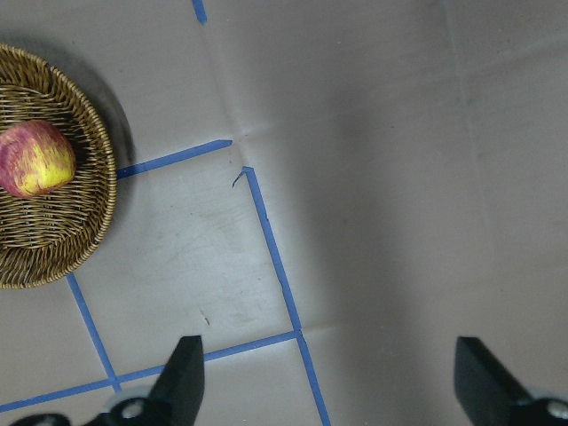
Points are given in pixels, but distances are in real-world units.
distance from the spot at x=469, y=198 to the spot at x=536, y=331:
18.7 cm
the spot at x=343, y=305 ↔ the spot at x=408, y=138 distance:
20.4 cm
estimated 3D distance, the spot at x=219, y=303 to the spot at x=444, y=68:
35.7 cm
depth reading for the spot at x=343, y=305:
48.7 cm
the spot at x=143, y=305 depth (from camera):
49.2 cm
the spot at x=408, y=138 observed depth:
44.1 cm
